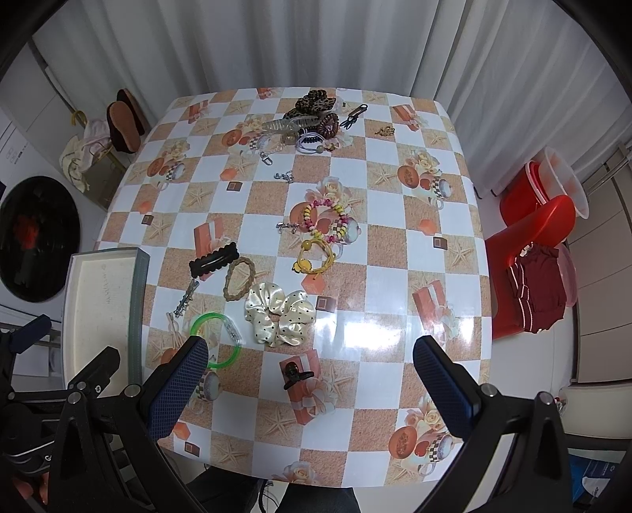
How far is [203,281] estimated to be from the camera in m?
0.342

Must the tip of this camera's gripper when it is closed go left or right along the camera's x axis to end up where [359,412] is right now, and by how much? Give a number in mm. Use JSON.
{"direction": "right", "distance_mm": 66}

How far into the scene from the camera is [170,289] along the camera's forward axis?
0.338 metres

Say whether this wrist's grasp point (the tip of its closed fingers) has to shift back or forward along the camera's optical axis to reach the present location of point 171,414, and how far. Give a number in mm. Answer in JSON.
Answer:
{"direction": "back", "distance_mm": 58}

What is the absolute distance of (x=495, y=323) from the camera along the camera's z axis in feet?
2.353

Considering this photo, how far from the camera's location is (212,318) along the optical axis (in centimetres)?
32.4

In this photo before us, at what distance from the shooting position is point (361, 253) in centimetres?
35.0

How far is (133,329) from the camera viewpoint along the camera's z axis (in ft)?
0.964

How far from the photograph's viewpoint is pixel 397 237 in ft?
1.171

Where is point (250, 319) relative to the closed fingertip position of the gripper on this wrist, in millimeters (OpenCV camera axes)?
(-79, 31, 183)

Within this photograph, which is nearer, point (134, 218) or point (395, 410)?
point (395, 410)

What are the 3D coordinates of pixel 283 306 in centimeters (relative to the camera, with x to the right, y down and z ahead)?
(-3.3, 4.8, 30.6)

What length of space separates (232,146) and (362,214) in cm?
29.0

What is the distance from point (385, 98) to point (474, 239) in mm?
401

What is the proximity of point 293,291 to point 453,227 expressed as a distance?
0.936 feet

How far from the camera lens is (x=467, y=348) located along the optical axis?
294 millimetres

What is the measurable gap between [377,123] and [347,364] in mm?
469

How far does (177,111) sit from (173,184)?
0.289 metres

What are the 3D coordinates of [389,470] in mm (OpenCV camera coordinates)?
(116, 291, 247)

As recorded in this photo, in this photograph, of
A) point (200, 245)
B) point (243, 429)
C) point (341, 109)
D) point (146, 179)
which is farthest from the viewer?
point (341, 109)

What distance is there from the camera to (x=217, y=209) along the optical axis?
0.378 meters

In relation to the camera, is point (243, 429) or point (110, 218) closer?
point (243, 429)

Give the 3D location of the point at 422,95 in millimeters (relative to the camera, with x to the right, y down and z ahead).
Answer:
(375, -581, 591)

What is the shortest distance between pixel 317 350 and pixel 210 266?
0.198 metres

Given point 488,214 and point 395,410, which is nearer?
point 395,410

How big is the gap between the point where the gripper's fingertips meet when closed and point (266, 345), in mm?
202

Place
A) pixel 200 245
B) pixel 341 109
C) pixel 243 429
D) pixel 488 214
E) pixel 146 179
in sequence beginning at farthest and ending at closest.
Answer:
pixel 488 214
pixel 341 109
pixel 146 179
pixel 200 245
pixel 243 429
